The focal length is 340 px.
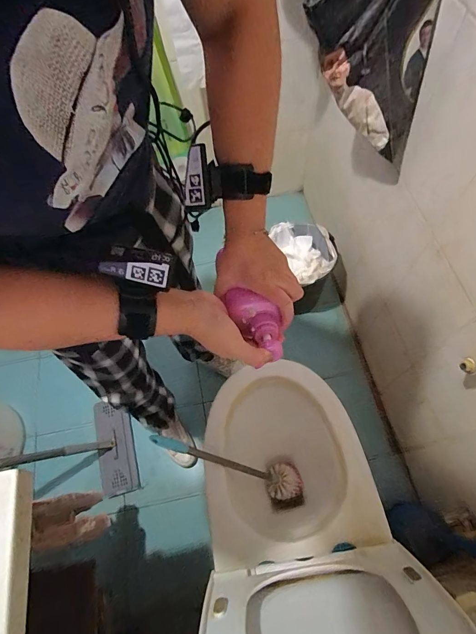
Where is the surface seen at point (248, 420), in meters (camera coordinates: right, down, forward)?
(0.026, 0.251, 0.788)

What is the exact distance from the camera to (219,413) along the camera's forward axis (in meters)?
0.792

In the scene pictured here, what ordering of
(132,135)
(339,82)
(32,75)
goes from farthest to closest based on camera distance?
(339,82) > (132,135) > (32,75)

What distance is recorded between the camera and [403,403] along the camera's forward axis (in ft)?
3.220

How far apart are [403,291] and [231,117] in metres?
0.704

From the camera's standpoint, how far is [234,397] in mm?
800

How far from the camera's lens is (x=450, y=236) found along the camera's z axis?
67.7cm

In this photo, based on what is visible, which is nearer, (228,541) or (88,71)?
(88,71)

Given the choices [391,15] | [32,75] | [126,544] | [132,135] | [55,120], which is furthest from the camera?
[126,544]

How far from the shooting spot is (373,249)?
1.029 meters

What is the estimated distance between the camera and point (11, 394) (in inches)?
48.25

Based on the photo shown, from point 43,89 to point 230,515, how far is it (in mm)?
731

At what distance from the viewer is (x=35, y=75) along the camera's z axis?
0.677ft

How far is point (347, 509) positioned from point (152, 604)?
2.144ft

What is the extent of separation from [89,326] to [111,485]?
3.073 ft

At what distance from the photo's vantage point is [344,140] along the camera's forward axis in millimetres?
1085

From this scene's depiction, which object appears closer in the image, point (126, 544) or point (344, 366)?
point (126, 544)

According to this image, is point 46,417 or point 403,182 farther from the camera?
point 46,417

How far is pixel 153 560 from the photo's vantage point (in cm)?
95.2

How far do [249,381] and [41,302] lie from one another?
55.8 centimetres

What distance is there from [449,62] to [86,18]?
2.175ft

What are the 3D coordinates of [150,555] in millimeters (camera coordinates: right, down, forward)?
(-261, 713, 959)

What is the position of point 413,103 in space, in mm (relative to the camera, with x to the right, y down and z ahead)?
(353, -426, 706)
